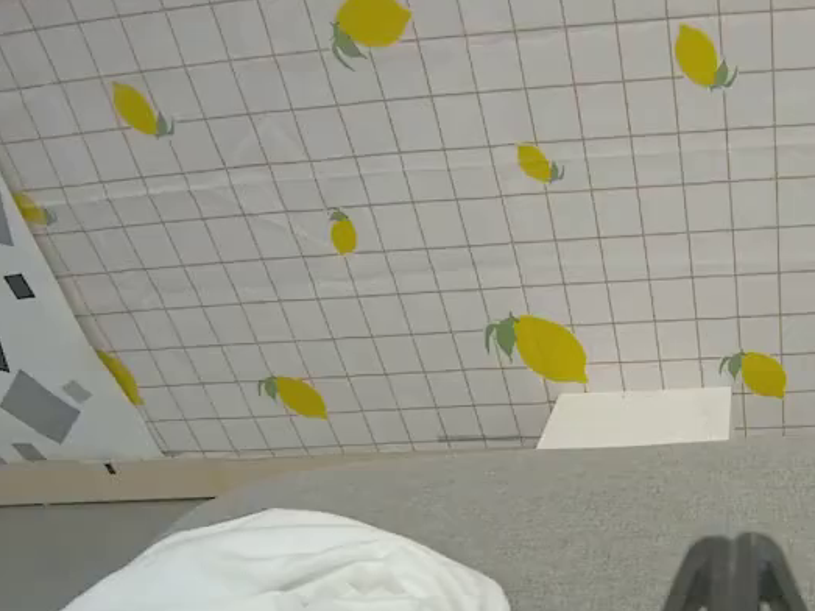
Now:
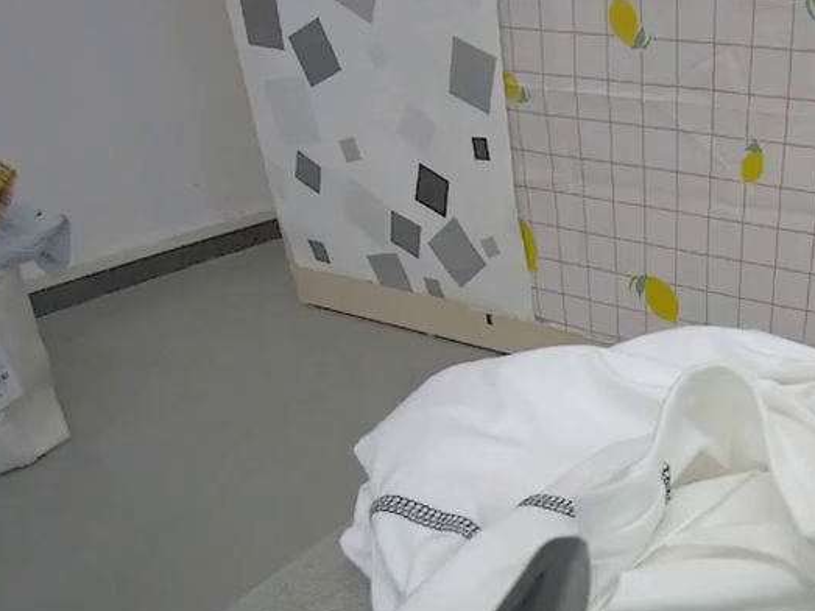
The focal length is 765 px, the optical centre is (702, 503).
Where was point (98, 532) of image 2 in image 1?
out of view
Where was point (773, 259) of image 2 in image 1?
[406, 327]
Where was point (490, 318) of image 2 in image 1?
[110, 467]
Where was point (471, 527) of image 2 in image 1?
out of view
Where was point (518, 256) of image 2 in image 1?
[114, 392]
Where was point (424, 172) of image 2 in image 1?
out of view
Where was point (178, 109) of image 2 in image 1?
out of view
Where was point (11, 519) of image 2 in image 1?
out of view
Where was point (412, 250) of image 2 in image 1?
out of view
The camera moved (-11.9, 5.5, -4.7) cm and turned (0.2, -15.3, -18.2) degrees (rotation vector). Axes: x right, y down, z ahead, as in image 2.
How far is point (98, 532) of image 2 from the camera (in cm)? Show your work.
Match in image 1: out of view, so can't triangulate
Depth by eye ≈ 95.5 cm
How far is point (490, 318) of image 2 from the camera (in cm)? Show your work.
Match in image 1: (110, 467)
Lens distortion: too large to triangulate
Depth by eye ≈ 129.8 cm
